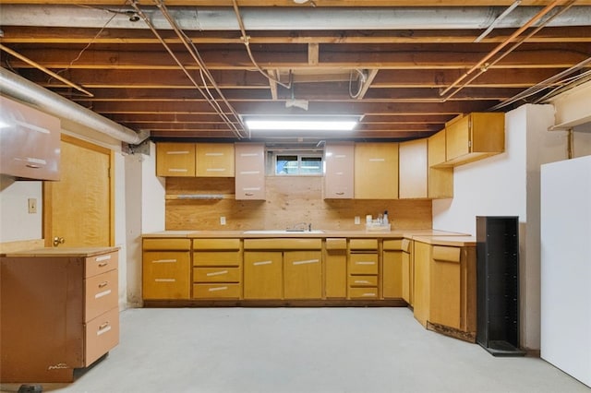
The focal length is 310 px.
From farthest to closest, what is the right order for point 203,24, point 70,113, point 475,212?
point 475,212
point 70,113
point 203,24

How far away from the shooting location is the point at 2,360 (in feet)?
6.95

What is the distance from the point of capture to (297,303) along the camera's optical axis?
3.80 meters

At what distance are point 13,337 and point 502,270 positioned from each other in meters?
3.85

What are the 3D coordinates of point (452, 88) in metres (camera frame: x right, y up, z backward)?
(1.27, 0.88, -2.47)

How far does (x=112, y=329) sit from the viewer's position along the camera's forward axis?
249 cm

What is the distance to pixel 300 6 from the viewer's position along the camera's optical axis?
5.13ft

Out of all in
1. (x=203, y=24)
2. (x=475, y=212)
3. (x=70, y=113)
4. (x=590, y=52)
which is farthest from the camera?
(x=475, y=212)

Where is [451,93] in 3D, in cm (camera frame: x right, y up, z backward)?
(135, 89, -265)

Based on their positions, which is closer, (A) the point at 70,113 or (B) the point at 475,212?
(A) the point at 70,113

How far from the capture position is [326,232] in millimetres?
4059

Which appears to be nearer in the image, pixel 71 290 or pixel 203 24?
pixel 203 24

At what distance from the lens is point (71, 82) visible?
2309 millimetres

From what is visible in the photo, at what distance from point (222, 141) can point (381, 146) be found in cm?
216

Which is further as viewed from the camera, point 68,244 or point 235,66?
point 68,244

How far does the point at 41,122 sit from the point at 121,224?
1747 millimetres

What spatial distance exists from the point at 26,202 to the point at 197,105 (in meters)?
1.60

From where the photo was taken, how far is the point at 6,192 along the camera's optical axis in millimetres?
2234

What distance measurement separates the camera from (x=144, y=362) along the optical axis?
2.44 m

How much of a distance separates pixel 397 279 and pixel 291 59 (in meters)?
2.87

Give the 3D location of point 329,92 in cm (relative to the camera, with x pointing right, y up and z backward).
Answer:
(29, 91, -266)

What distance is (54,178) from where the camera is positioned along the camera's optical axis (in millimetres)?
2301

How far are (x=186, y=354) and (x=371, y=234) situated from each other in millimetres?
2384
